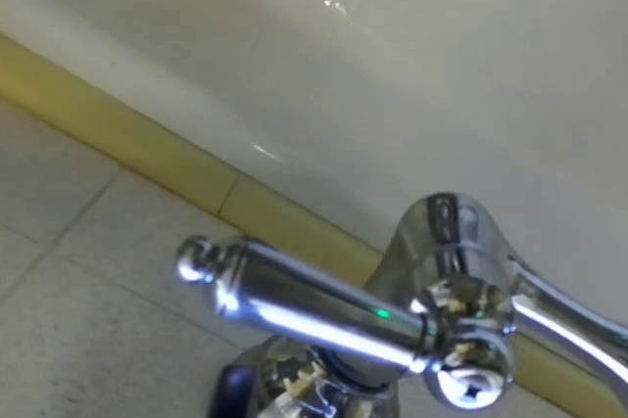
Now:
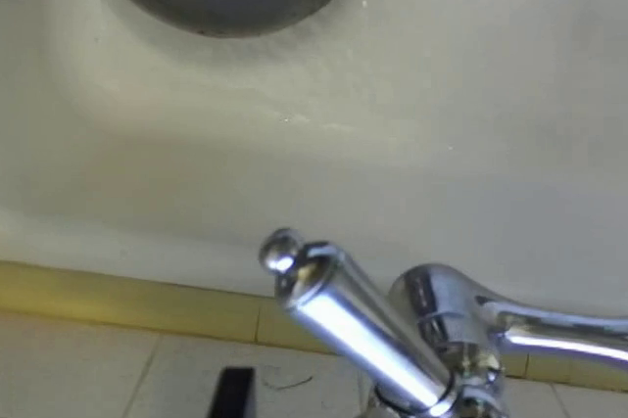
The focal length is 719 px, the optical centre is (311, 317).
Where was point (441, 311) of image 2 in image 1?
[464, 244]
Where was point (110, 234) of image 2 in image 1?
[104, 38]
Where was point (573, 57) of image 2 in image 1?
[621, 65]
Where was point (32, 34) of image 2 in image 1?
out of view
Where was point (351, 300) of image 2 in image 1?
moved
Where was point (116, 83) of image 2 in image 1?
out of view
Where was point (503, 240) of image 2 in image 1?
hidden
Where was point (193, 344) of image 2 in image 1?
[153, 191]
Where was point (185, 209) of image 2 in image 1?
[189, 50]
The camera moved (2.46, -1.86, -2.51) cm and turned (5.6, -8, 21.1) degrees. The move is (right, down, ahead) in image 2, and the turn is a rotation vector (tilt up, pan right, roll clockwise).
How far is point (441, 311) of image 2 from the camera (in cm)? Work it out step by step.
Match in image 1: (464, 244)
Lens distortion: small
Without the rotation = (464, 244) rotated by (-5.6, 8, -21.1) degrees = (543, 241)
Shift in x = 543 - 441 = 102 px
Pixels from centre = 543 - 311 = 232 px
Depth = (focal length * move right - pixels from centre * move ahead) / shift = (719 * 2.46 - 232 * (-2.51)) / 102 = (1768.74 - (-582.32)) / 102 = 2351.06 / 102 = 23.0 cm
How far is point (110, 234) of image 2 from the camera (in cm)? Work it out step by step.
Match in image 1: (104, 38)
Lens distortion: small
Without the rotation = (104, 38) rotated by (-5.6, 8, -21.1) degrees = (143, 192)
Shift in y = 192 - 234 = -42 px
Pixels from centre = 192 - 317 = -125 px
Depth = (focal length * move down - pixels from centre * move ahead) / shift = (719 * (-1.86) - (-125) * (-2.51)) / (-42) = (-1337.34 - 313.75) / (-42) = -1651.09 / (-42) = 39.3 cm
